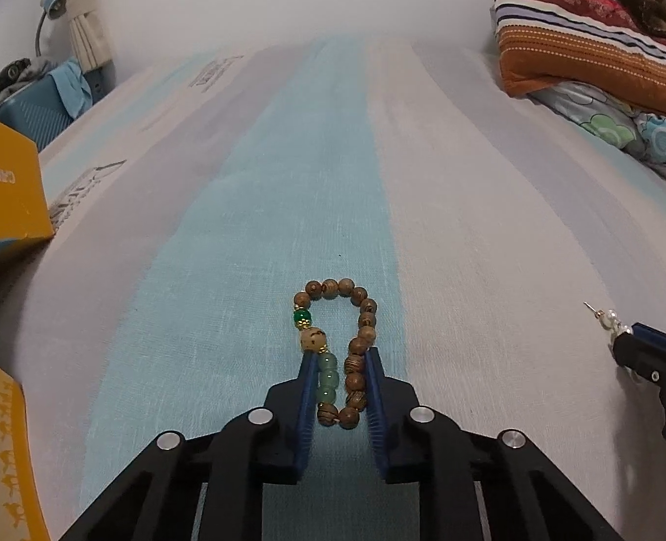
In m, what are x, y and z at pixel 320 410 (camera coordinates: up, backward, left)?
(-0.052, -0.105, 0.005)

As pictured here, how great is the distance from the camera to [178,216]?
0.208m

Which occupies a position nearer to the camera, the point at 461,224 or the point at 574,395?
the point at 574,395

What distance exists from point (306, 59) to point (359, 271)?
716mm

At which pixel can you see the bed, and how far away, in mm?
(464,203), 204 mm

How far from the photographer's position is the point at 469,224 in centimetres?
18.6

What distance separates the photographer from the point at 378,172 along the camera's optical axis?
0.238 metres

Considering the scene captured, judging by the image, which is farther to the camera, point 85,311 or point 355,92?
point 355,92

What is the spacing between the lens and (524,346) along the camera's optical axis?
0.121 meters

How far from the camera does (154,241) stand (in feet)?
0.617

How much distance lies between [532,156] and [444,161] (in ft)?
0.466

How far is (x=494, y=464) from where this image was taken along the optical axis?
0.057 m

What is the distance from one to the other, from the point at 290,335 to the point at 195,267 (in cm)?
7.8

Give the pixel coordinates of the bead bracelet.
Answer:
(337, 347)

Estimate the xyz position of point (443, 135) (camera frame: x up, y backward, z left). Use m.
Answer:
(0.156, -0.304, -0.125)

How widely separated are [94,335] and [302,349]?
0.419ft

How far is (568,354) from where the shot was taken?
0.376 feet

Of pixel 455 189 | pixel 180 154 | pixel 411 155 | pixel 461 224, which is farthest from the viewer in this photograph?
pixel 180 154

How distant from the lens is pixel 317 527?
3.00 inches
